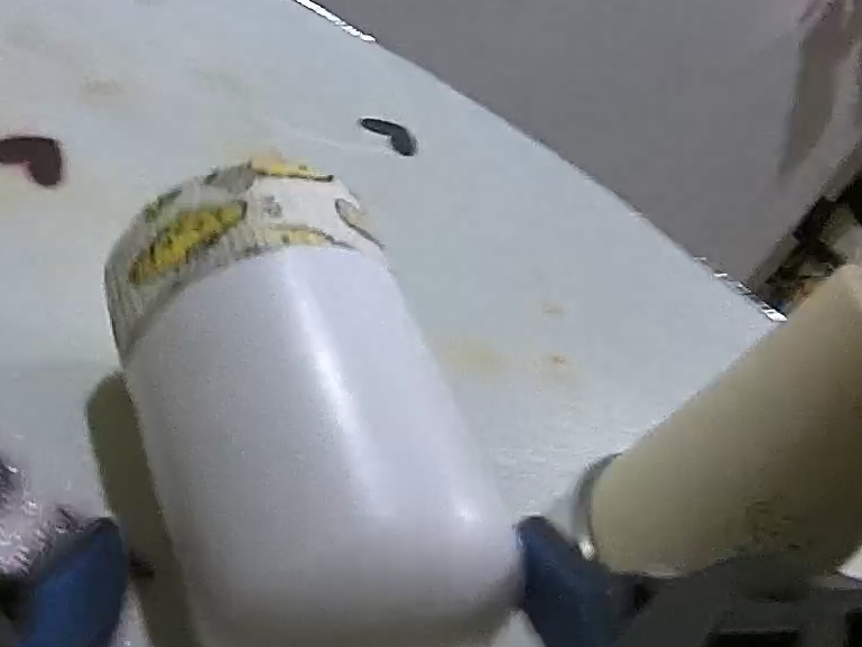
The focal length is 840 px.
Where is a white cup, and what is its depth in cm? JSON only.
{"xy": [307, 434], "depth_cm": 13.3}
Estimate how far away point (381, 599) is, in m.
0.122
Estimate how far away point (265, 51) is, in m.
0.368
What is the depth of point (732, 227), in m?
0.950
